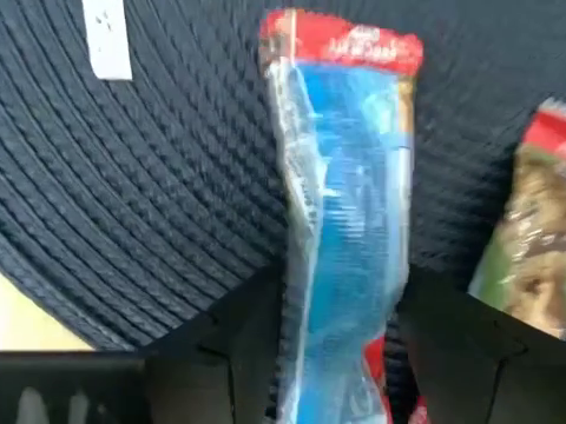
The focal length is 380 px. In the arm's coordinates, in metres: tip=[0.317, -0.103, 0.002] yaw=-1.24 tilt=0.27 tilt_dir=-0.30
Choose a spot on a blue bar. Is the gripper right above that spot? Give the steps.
Blue bar: at (347, 201)
Spot straight below the gripper: (342, 282)
Gap right in the image ~ -0.003 m
Gap up in the image ~ 0.025 m
Image right, in the arm's axes = (cos(yaw), sin(yaw)) = (cos(-1.24), sin(-1.24)) = (0.325, -0.946)
Image up, in the arm's axes = (-sin(yaw), cos(yaw)) = (0.946, 0.325)
Move = gap right * image right + gap up * image up = -0.003 * (0.325, -0.946) + 0.025 * (0.946, 0.325) = (0.023, 0.011) m
New position = tip + move = (0.317, -0.103) + (0.023, 0.011) = (0.340, -0.092) m
Length of the move = sqrt(0.023**2 + 0.011**2) = 0.025 m
Lined up (within 0.02 m)? 0.025 >= 0.02, so no
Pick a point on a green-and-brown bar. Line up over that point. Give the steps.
Green-and-brown bar: at (565, 224)
Spot straight below the gripper: (342, 282)
Gap right in the image ~ 0.060 m
Gap up in the image ~ 0.017 m
Image right, in the arm's axes = (cos(yaw), sin(yaw)) = (cos(-1.24), sin(-1.24)) = (0.325, -0.946)
Image up, in the arm's axes = (-sin(yaw), cos(yaw)) = (0.946, 0.325)
Move = gap right * image right + gap up * image up = 0.060 * (0.325, -0.946) + 0.017 * (0.946, 0.325) = (0.036, -0.051) m
New position = tip + move = (0.317, -0.103) + (0.036, -0.051) = (0.353, -0.154) m
Length of the move = sqrt(0.036**2 + (-0.051)**2) = 0.062 m
Already lined up (within 0.02 m)? 0.062 >= 0.02, so no
